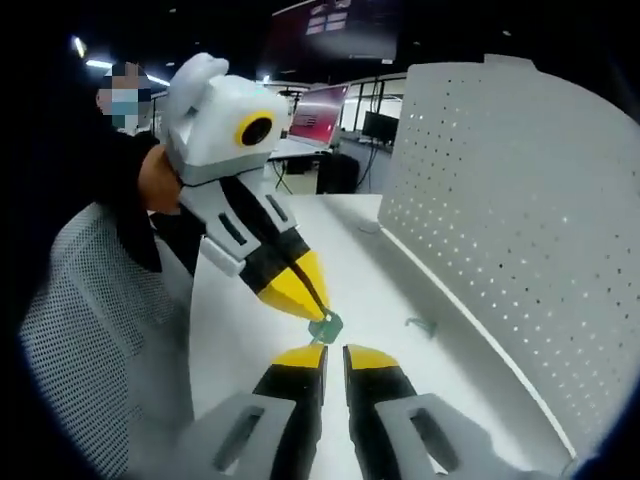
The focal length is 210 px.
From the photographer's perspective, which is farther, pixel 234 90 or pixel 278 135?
pixel 278 135

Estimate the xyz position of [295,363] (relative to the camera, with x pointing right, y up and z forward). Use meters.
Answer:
(-0.016, -0.051, 0.080)

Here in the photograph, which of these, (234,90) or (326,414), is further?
(326,414)

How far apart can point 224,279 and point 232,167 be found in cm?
20.7

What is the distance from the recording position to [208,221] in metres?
0.113

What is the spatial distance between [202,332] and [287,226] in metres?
0.173

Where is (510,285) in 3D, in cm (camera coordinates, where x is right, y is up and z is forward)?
(23.5, -5.3, 20.1)

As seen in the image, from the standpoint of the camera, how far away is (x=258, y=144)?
0.401 ft

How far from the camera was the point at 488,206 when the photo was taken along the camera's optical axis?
226mm

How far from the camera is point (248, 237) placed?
0.128 m

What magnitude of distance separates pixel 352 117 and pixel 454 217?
214.46 inches

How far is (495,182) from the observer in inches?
8.24

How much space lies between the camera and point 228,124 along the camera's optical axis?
0.298 feet

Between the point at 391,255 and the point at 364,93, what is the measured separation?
5662 millimetres

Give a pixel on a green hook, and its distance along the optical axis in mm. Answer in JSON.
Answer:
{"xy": [326, 326], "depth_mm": 147}

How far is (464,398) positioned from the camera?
0.159m

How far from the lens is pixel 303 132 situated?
0.742 metres
